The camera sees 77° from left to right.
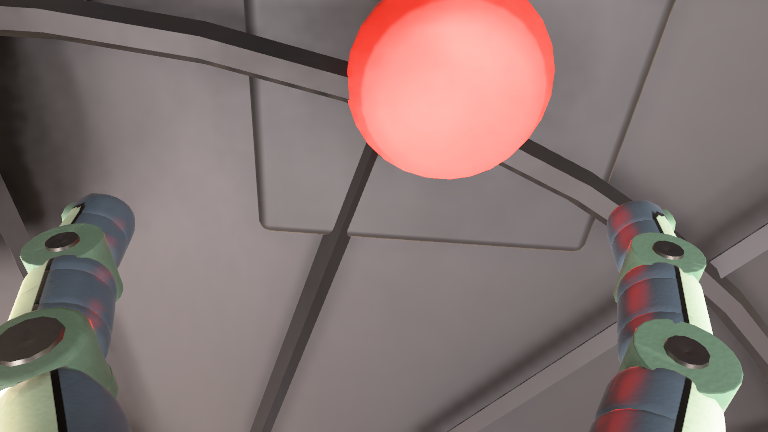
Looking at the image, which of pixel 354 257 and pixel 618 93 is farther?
pixel 354 257

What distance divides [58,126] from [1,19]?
0.127 feet

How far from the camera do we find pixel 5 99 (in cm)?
13.7

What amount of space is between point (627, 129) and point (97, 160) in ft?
0.500

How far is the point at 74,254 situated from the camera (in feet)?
0.238

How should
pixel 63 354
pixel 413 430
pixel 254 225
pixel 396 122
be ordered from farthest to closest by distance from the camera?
1. pixel 413 430
2. pixel 254 225
3. pixel 396 122
4. pixel 63 354

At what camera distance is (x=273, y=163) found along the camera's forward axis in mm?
131

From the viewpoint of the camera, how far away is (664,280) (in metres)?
0.068

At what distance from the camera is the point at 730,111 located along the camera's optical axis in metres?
0.137

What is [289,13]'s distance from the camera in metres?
0.111

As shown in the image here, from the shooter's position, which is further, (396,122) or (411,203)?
(411,203)

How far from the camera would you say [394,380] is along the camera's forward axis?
19.9 cm

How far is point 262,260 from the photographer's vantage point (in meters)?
0.167

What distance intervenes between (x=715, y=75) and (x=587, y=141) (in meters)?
0.041

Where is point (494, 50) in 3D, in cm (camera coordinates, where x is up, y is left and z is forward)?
(3.4, -2.3, 10.0)

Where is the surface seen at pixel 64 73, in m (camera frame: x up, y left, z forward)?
(0.039, 0.088, 0.133)

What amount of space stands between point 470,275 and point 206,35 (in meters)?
0.111

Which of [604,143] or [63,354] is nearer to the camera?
[63,354]

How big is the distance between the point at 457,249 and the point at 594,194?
0.161 feet

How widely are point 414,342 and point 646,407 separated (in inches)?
5.52

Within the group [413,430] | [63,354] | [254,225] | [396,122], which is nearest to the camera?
[63,354]

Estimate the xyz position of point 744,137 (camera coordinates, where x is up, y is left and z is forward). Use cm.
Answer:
(2.3, -10.5, 14.1)

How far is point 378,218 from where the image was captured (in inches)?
5.53
